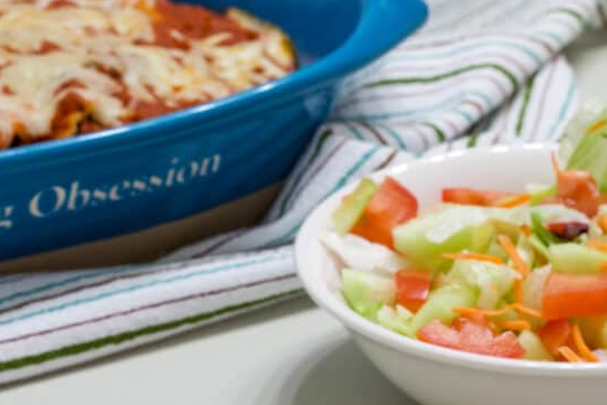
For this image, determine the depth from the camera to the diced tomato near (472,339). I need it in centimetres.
Approx. 56.2cm.
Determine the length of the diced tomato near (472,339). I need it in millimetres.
Approx. 25mm.
